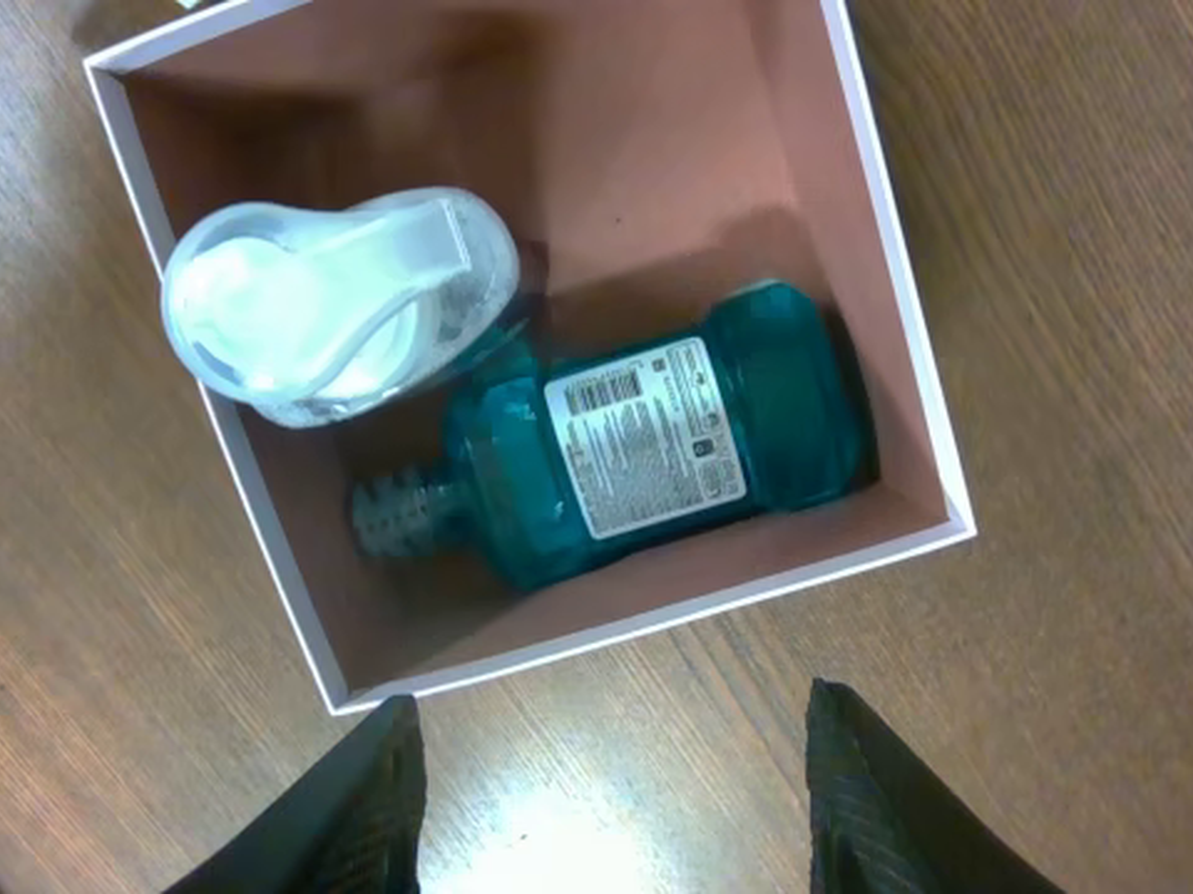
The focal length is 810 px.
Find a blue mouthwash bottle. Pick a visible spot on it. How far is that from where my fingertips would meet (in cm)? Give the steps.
Where the fingertips would meet: pixel (582, 740), depth ≈ 9.5 cm
Blue mouthwash bottle: pixel (687, 433), depth ≈ 27.0 cm
Forward = object depth − fingertip depth = 27.0 − 9.5 = 17.5 cm
Right of the fingertips ≈ 3.5 cm
Down from the fingertips ≈ -3.9 cm
Total distance = √(forward² + right² + down²) = √(17.5² + 3.5² + (-3.9)²) = 18.3 cm
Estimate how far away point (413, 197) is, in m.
0.20
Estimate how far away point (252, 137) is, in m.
0.29
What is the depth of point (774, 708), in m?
0.32
